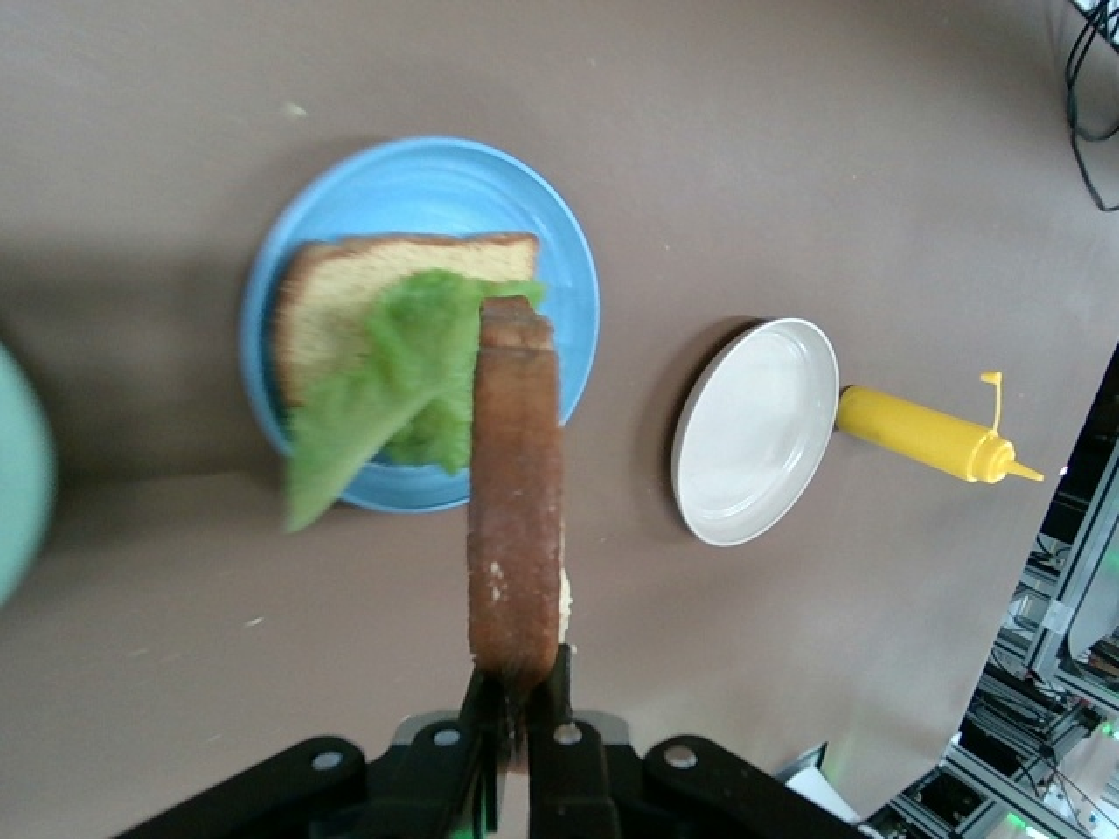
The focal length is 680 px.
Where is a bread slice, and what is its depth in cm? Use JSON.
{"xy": [514, 540], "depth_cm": 11.8}
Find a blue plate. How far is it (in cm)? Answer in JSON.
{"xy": [422, 184], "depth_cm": 34.4}
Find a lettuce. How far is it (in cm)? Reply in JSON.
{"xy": [403, 402], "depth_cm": 34.0}
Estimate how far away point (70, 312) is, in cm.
28.2
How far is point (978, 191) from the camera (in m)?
0.702
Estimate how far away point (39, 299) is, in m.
0.274
